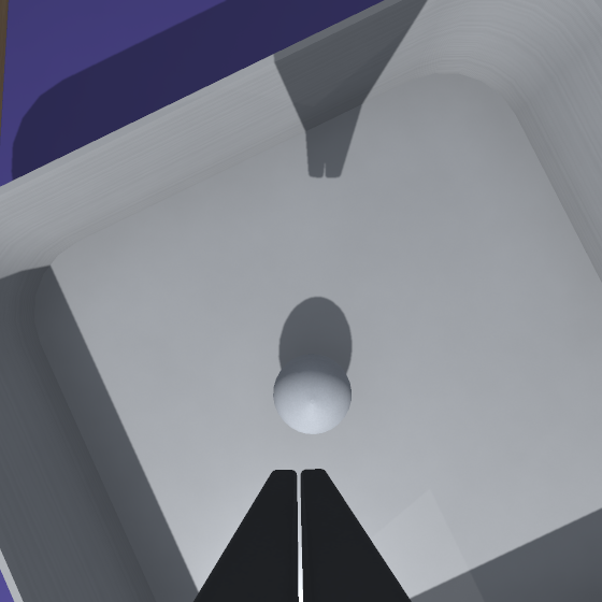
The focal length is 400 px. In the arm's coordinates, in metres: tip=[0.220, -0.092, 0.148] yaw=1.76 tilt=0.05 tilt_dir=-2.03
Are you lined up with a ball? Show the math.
Ball: pixel (312, 393)
Spot straight below the gripper: (303, 420)
Offset right in the picture ≈ 0.004 m
Offset up in the picture ≈ 0.012 m
Picture right, in the arm's axes = (cos(yaw), sin(yaw)) = (cos(1.76), sin(1.76)) = (-0.188, 0.982)
Picture up, in the arm's axes = (-sin(yaw), cos(yaw)) = (-0.982, -0.188)
Move = offset right × picture right + offset up × picture up = 0.004 × (-0.188, 0.982) + 0.012 × (-0.982, -0.188) = (-0.013, 0.002) m
New position = tip + move = (0.220, -0.092) + (-0.013, 0.002) = (0.207, -0.090) m
Distance to move = √((-0.013)² + 0.002²) = 0.013 m
Lined up (within 0.02 m)? 0.013 < 0.02, so yes
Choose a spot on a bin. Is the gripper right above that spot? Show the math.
Bin: pixel (350, 248)
Spot straight below the gripper: (303, 420)
Offset right in the picture ≈ 0.028 m
Offset up in the picture ≈ 0.085 m
Picture right, in the arm's axes = (cos(yaw), sin(yaw)) = (cos(1.76), sin(1.76)) = (-0.188, 0.982)
Picture up, in the arm's axes = (-sin(yaw), cos(yaw)) = (-0.982, -0.188)
Move = offset right × picture right + offset up × picture up = 0.028 × (-0.188, 0.982) + 0.085 × (-0.982, -0.188) = (-0.089, 0.012) m
New position = tip + move = (0.220, -0.092) + (-0.089, 0.012) = (0.131, -0.080) m
Distance to move = √((-0.089)² + 0.012²) = 0.090 m
Lined up (within 0.02 m)? 0.090 ≥ 0.02, so no
